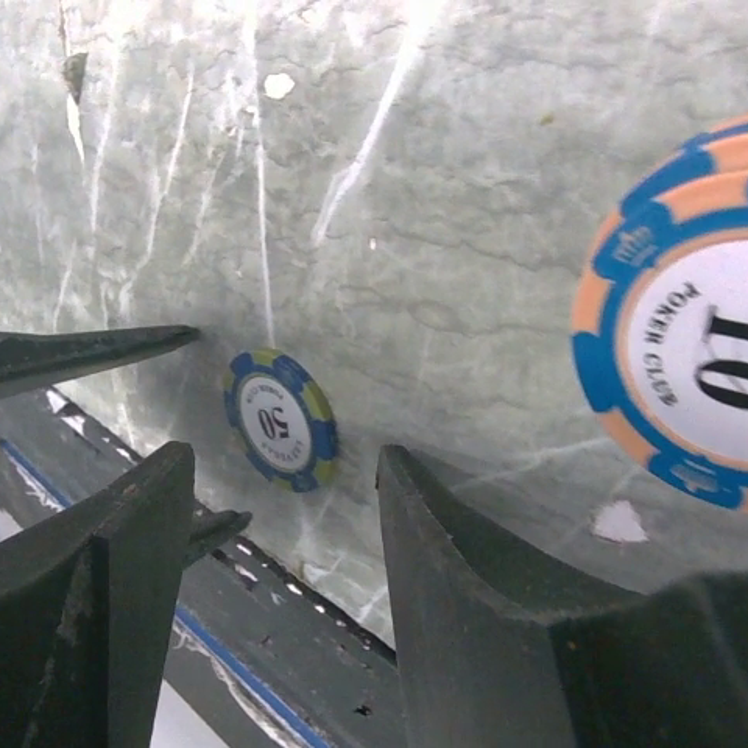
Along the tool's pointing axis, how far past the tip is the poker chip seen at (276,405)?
Around 2.5 centimeters to go.
